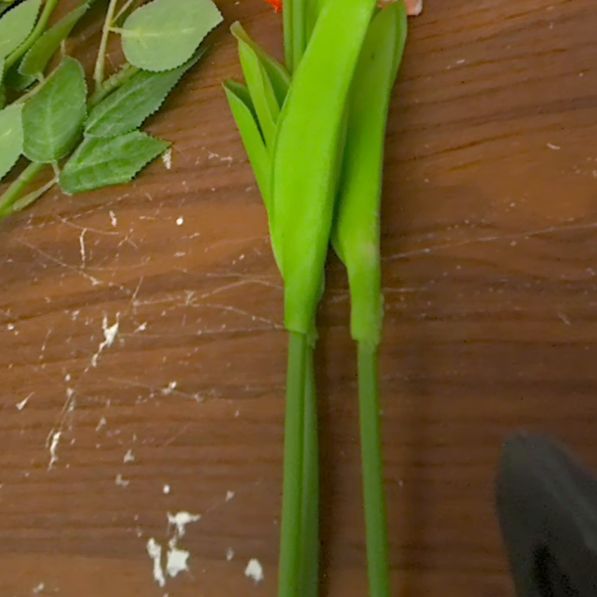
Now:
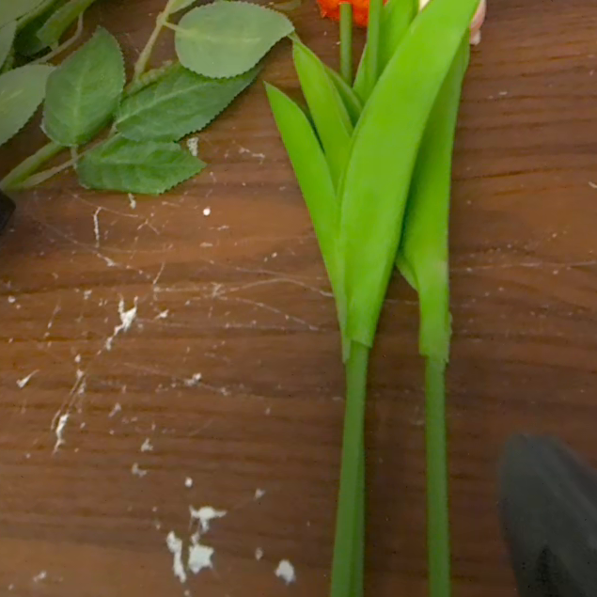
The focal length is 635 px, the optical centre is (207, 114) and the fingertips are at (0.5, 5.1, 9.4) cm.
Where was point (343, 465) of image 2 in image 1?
[288, 456]
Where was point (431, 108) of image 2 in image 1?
[349, 88]
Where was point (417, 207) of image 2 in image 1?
[348, 190]
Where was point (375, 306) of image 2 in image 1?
[311, 294]
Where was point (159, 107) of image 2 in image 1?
[121, 105]
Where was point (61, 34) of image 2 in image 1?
[45, 65]
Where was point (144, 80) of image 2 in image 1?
[105, 87]
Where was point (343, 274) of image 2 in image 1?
[282, 265]
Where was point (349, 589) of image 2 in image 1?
[303, 586]
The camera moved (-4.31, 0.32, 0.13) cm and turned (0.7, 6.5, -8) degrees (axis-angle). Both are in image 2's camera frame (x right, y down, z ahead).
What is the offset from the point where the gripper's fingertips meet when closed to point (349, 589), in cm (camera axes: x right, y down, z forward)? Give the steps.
In image 1: (303, 586)
Lens distortion: small
Without the rotation = (303, 586) rotated by (-0.7, -6.5, 8) degrees = (164, 600)
Parallax in x = 164 − 349 = -185 px
Pixels from centre = 164 − 207 = -43 px
Depth = (focal length × move right − pixels from centre × move ahead) ÷ parallax = (635 × (-4.31) − (-43) × 0.13) ÷ (-185) = (-2736.85 − (-5.59)) ÷ (-185) = -2731.26 ÷ (-185) = 14.8 cm
Right of the camera ≈ 3.3 cm
Down from the camera ≈ 10.4 cm
Offset = (right, down, depth) − fingertips = (3.3, 10.4, 14.8) − (0.5, 5.1, 9.4) = (2.8, 5.3, 5.4) cm
Is that point where the fingertips would close? no
